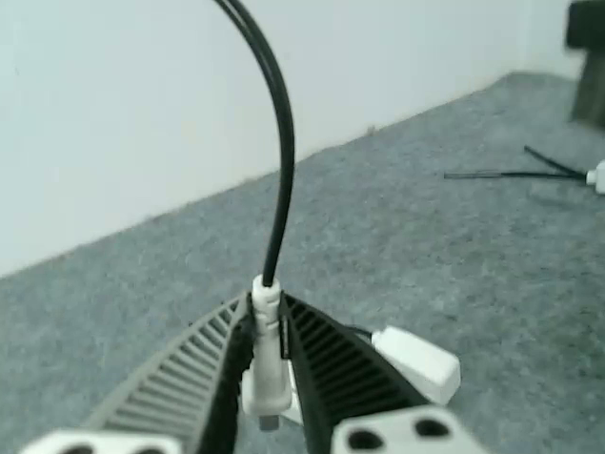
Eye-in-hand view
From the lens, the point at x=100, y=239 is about 468 mm away.
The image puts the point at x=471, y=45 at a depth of 638 mm.
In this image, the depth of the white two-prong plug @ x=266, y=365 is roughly 128 mm.
